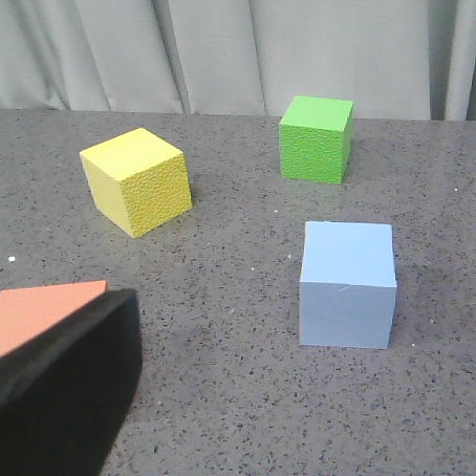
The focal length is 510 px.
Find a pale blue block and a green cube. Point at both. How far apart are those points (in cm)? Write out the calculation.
Pale blue block: pixel (348, 279), depth ≈ 31.5 cm
Green cube: pixel (316, 125), depth ≈ 46.9 cm
Gap in the image plane ≈ 11.9 cm
Depth gap = 46.9 - 31.5 = 15.4 cm
Total distance = √(gap in the image plane² + depth gap²) = √(11.9² + 15.4²) = 19.5 cm
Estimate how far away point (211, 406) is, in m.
0.314
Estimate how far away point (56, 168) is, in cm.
51.9
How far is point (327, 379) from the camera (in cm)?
32.9
